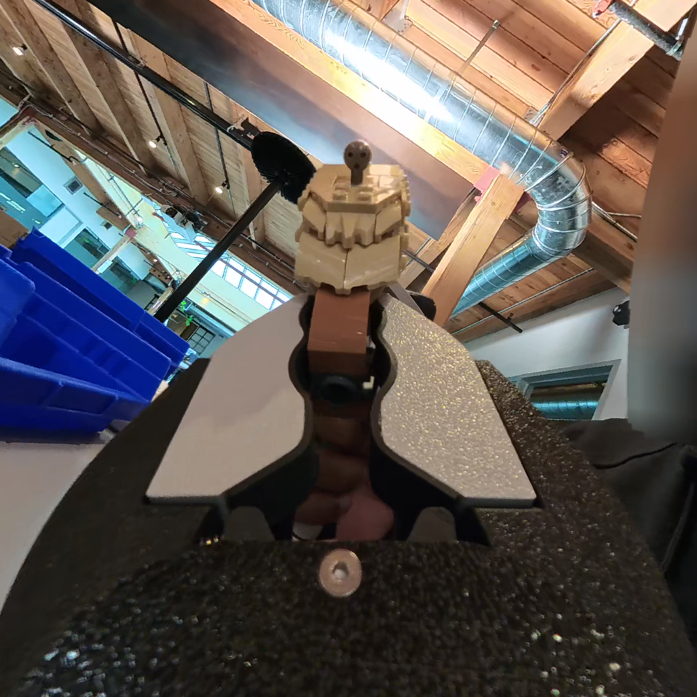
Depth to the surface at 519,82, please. 220.8 cm
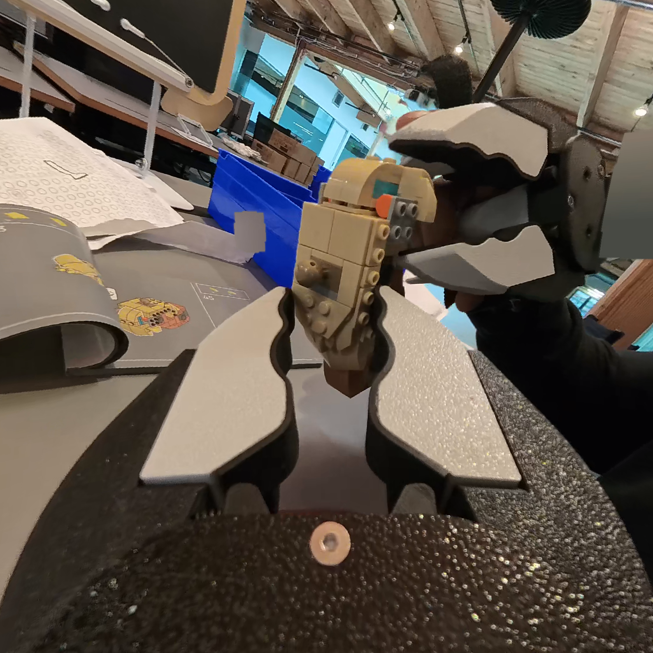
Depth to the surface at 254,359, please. 9.0 cm
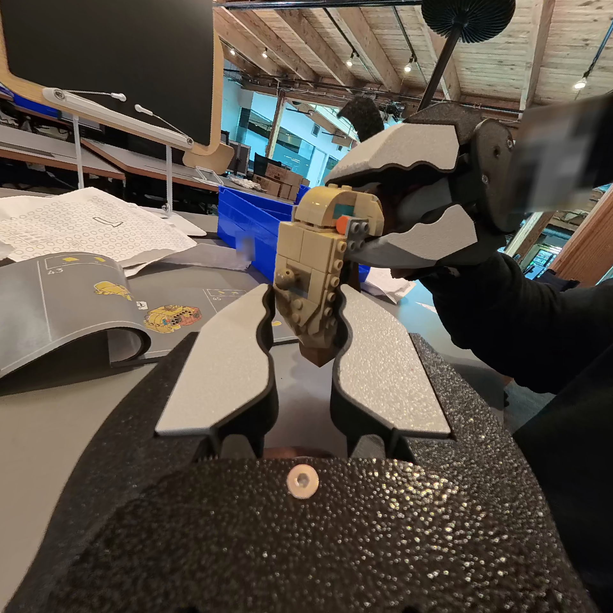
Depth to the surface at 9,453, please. 13.3 cm
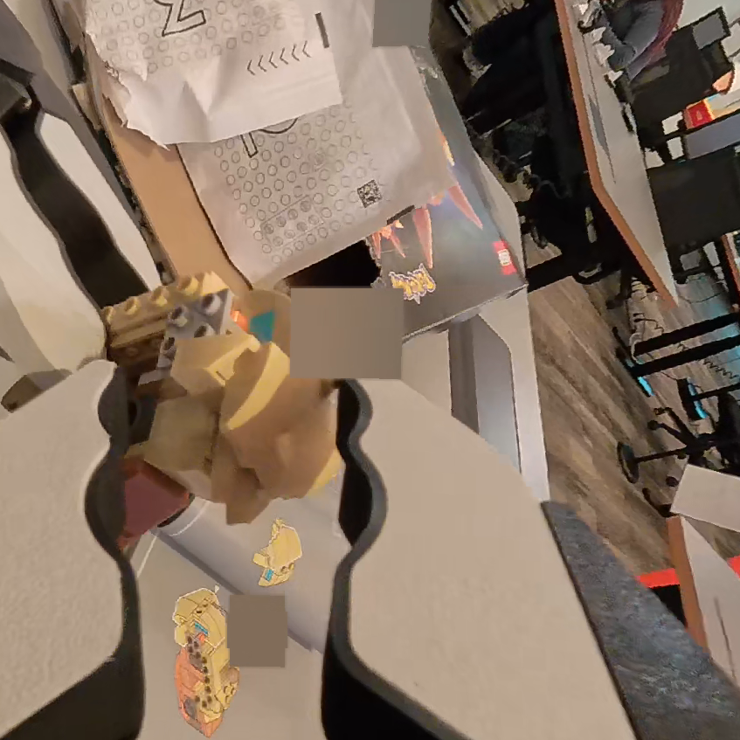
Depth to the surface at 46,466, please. 8.9 cm
